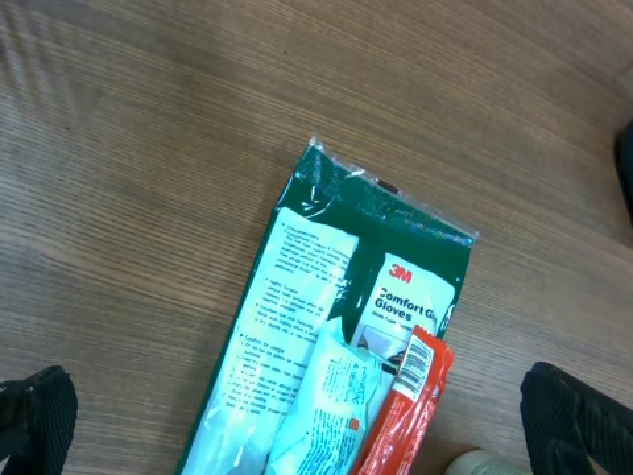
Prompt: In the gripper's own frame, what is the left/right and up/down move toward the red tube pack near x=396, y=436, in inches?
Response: right 1.9 in; down 4.4 in

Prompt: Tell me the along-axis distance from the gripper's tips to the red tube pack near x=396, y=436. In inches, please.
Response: 3.1 in

